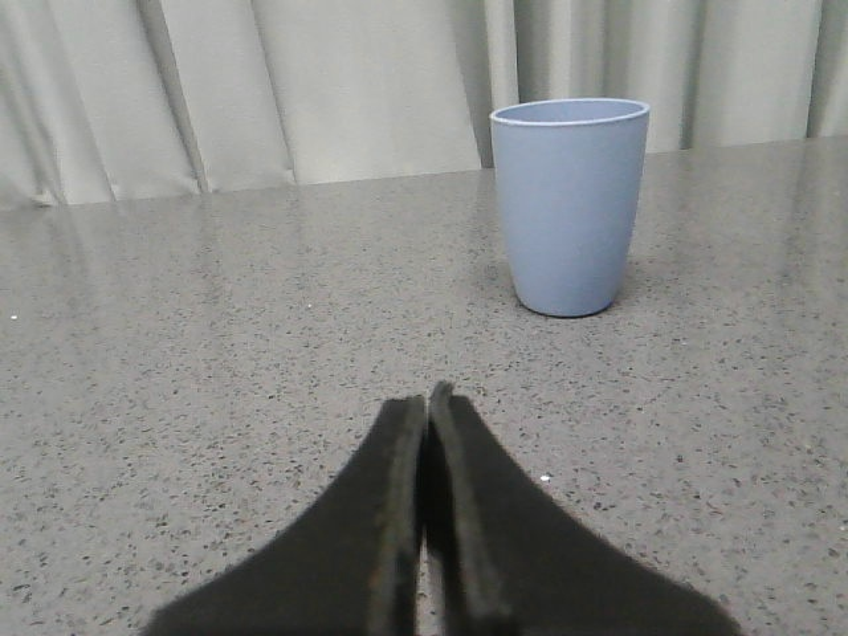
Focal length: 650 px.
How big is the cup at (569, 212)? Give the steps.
True span: about 12.1 cm
Endpoints: (569, 100), (569, 316)
Apparent span = 316 - 100 = 216 px
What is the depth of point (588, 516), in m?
0.22
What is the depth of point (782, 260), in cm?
40.2
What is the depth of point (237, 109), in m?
0.63
